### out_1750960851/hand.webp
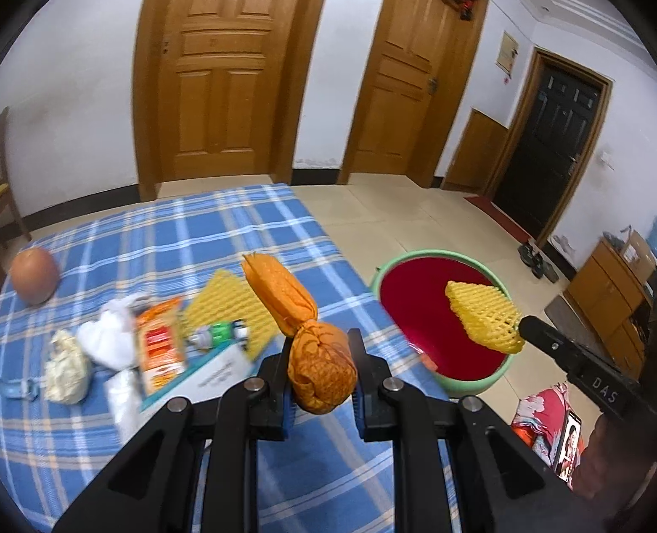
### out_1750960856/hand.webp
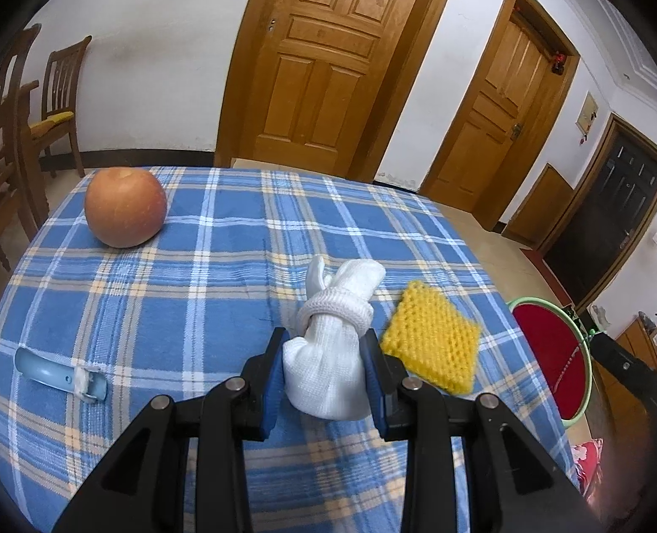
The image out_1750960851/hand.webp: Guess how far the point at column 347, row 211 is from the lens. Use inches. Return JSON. {"answer_in": 61.0}
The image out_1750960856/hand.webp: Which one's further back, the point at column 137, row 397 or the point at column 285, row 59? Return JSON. {"answer": "point at column 285, row 59"}
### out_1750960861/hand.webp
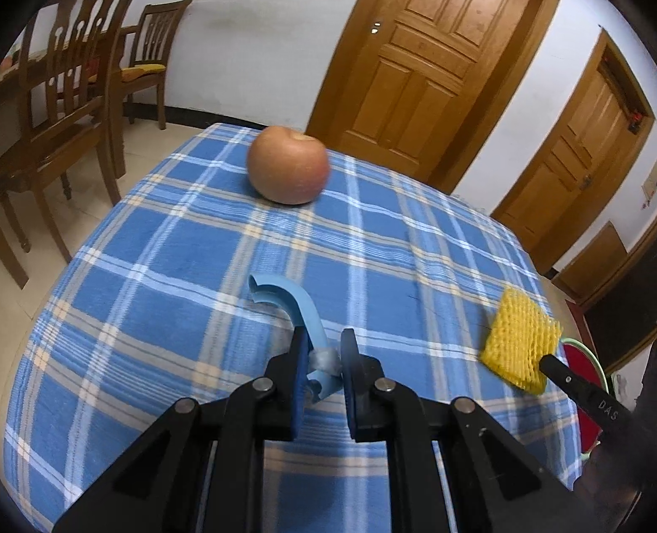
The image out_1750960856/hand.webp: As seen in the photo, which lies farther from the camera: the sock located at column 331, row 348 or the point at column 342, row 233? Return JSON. {"answer": "point at column 342, row 233"}
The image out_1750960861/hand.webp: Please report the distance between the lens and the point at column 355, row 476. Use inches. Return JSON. {"answer_in": 4.1}
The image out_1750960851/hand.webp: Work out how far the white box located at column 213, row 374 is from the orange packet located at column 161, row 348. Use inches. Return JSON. {"answer_in": 2.3}
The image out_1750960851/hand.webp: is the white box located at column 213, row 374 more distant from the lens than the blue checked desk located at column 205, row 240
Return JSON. {"answer": false}
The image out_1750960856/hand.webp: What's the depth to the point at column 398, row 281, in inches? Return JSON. {"answer_in": 9.4}
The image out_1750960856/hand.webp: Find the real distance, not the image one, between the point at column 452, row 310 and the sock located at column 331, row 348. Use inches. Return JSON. {"answer_in": 5.9}
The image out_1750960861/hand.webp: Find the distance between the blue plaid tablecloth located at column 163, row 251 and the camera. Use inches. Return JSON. {"answer_in": 6.0}
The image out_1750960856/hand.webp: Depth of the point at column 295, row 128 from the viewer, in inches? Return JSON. {"answer_in": 57.7}
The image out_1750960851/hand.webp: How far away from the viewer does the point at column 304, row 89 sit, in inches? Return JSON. {"answer_in": 47.9}
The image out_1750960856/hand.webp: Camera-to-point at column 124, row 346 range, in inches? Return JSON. {"answer_in": 4.7}
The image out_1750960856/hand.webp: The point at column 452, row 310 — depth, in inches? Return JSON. {"answer_in": 8.1}
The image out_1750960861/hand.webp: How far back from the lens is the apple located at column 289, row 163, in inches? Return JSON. {"answer_in": 7.4}
